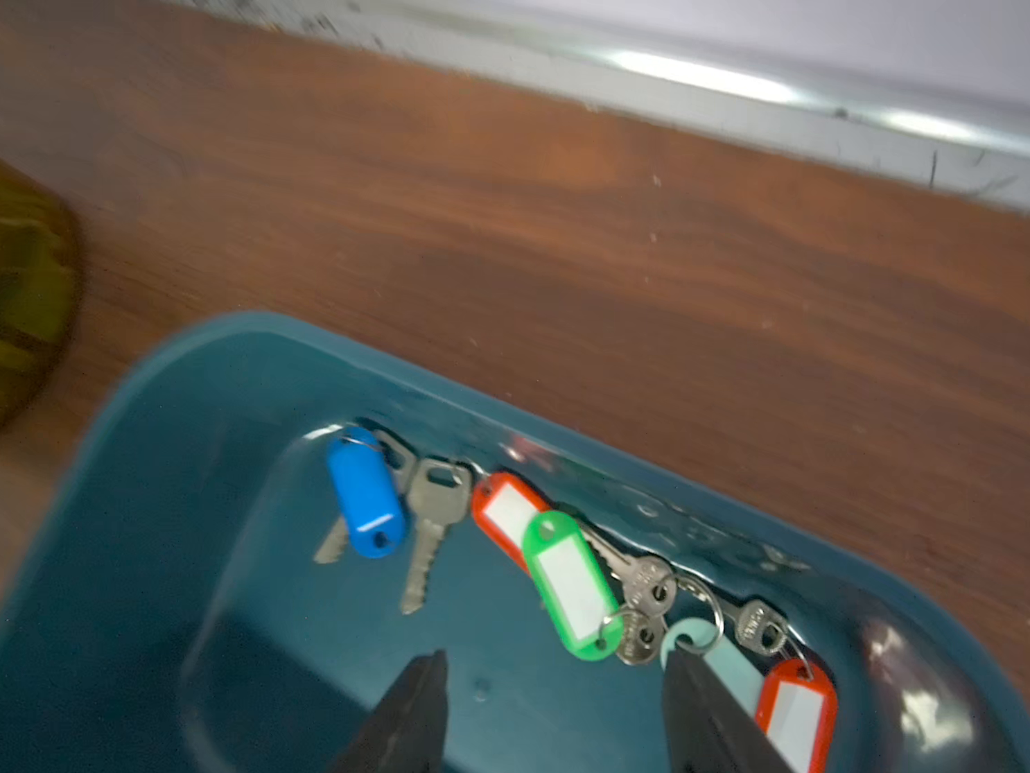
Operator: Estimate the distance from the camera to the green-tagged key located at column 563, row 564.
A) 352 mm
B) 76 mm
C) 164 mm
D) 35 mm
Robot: C) 164 mm
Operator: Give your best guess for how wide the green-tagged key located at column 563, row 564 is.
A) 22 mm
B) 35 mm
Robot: A) 22 mm
